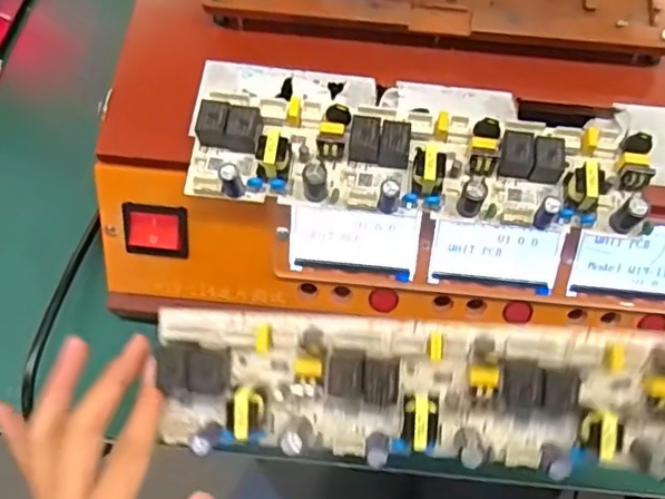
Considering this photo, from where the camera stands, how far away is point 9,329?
19.05 inches

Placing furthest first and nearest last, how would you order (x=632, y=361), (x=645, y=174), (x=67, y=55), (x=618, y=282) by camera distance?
(x=67, y=55), (x=618, y=282), (x=645, y=174), (x=632, y=361)

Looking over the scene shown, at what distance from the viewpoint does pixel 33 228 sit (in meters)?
0.50

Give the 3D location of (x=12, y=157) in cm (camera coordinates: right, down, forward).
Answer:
(-23.5, -6.8, 48.7)

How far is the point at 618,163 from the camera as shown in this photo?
0.33 meters

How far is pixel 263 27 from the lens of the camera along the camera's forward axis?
15.03 inches

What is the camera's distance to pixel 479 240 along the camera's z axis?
35.5cm

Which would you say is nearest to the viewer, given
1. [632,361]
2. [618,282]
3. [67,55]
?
[632,361]

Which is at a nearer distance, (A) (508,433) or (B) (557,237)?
(A) (508,433)

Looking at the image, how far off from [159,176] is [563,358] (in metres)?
0.23

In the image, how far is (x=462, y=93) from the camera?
0.36 m

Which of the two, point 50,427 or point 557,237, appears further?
point 557,237

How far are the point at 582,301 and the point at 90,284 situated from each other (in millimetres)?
310

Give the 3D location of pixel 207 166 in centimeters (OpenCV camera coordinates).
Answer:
(-6.6, -4.4, 34.6)

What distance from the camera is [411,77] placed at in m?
0.37

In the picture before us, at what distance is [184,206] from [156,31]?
10.6cm

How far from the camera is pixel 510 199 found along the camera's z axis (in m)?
0.33

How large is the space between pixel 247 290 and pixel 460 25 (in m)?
0.20

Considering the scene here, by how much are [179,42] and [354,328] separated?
0.20 meters

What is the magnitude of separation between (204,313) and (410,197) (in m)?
0.12

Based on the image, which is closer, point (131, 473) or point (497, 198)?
point (131, 473)

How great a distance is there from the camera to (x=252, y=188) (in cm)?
33.8

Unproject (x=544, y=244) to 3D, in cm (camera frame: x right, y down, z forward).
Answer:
(11.8, -0.3, 35.2)
